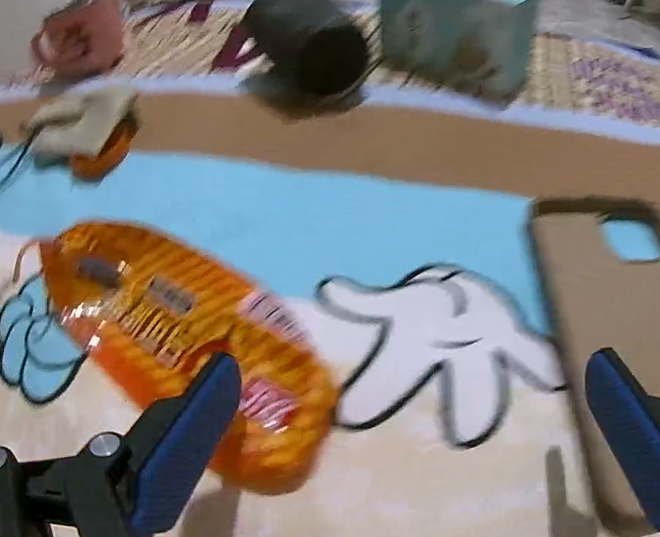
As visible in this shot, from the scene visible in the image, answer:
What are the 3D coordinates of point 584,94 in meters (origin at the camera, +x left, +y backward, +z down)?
(-0.181, -0.267, -0.124)

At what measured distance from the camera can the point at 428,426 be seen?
13.8 cm

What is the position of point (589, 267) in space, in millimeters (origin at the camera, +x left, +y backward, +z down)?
(-111, -170, 1)

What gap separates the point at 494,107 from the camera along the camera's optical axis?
25.9 cm

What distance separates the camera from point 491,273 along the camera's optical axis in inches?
6.98

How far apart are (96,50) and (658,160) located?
17.60 inches

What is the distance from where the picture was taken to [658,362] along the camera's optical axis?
0.14 m

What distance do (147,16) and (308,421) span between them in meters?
0.49

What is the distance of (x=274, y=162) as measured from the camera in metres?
0.24

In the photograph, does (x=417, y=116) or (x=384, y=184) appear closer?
(x=384, y=184)

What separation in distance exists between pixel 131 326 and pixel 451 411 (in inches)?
4.86

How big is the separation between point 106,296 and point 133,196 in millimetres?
75

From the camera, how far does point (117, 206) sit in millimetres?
224

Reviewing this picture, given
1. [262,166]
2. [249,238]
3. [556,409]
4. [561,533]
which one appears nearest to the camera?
[561,533]

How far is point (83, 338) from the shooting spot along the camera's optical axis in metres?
0.17

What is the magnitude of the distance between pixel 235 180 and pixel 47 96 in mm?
264

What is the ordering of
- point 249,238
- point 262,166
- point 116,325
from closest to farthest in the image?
point 116,325 < point 249,238 < point 262,166

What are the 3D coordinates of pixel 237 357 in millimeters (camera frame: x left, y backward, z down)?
(33, -151, 31)

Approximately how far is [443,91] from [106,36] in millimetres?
298

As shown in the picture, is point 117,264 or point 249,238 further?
point 249,238

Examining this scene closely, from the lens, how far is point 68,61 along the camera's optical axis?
323mm

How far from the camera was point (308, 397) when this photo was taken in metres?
0.14

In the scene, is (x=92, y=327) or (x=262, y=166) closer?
(x=92, y=327)
